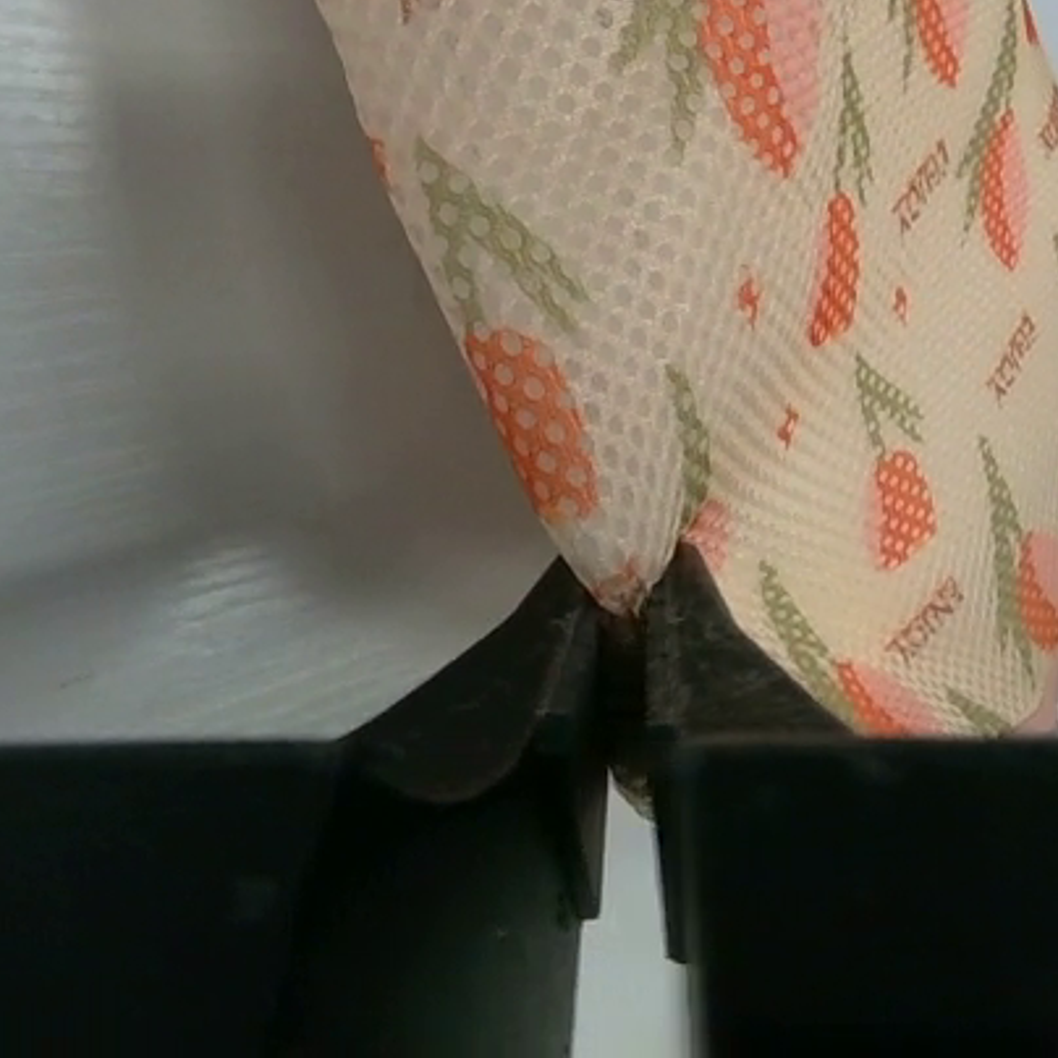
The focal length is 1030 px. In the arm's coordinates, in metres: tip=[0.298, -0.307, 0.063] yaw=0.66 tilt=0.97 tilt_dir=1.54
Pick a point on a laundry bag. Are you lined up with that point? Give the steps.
Laundry bag: at (823, 195)
Going straight down, the gripper lands at: (451, 494)
Offset right in the picture: about 0.042 m
Offset up in the picture: about 0.052 m
Picture right, in the arm's axes = (cos(yaw), sin(yaw)) = (cos(0.66), sin(0.66)) = (0.790, 0.613)
Picture up, in the arm's axes = (-sin(yaw), cos(yaw)) = (-0.613, 0.790)
Move = offset right * picture right + offset up * picture up = 0.042 * (0.790, 0.613) + 0.052 * (-0.613, 0.790) = (0.001, 0.067) m
Goal = tip + move = (0.298, -0.307) + (0.001, 0.067) = (0.299, -0.240) m
Distance to move = sqrt(0.001^2 + 0.067^2) = 0.067 m
Lined up (within 0.02 m)? 0.067 >= 0.02, so no
